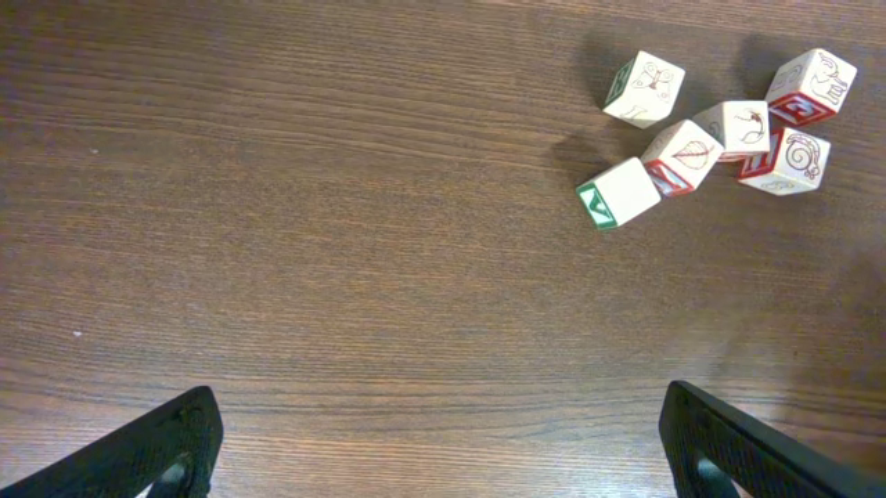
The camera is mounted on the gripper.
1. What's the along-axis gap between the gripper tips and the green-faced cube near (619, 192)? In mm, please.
175 mm from the fingertips.
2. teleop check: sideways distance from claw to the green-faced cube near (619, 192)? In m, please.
Looks like 0.101 m to the right.
